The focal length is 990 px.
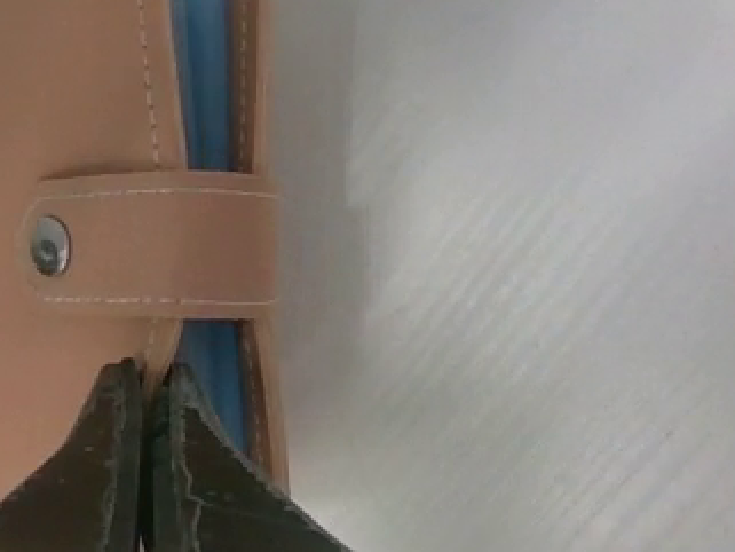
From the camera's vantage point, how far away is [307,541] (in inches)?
3.31

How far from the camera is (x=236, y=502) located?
3.60 inches

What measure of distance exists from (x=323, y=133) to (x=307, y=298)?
0.03m

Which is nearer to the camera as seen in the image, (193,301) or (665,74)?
(193,301)

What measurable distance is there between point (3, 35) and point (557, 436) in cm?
11.9

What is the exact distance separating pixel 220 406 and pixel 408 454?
0.156 feet

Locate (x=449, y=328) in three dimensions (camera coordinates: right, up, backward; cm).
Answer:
(1.4, -0.9, -18.5)

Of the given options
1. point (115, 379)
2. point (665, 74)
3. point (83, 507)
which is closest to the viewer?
point (83, 507)

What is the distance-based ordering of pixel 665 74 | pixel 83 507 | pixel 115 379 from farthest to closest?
pixel 665 74
pixel 115 379
pixel 83 507

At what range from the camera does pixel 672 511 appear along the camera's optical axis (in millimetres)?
182

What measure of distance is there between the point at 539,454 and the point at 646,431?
0.02 meters

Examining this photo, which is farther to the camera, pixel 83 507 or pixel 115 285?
pixel 115 285

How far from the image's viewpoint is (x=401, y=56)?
0.601 ft

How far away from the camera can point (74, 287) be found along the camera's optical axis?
0.15 m

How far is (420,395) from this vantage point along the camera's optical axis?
7.32 inches

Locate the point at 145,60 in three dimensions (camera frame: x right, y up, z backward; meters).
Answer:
(-0.033, 0.032, -0.142)

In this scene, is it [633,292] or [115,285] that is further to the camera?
[633,292]

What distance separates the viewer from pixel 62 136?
0.499ft

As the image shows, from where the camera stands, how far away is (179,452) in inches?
4.09

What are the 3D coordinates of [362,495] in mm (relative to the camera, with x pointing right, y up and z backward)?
(-2, -41, -188)

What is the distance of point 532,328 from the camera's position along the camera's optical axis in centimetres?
18.3

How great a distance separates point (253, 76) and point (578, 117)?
0.193 feet

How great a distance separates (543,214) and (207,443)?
93mm
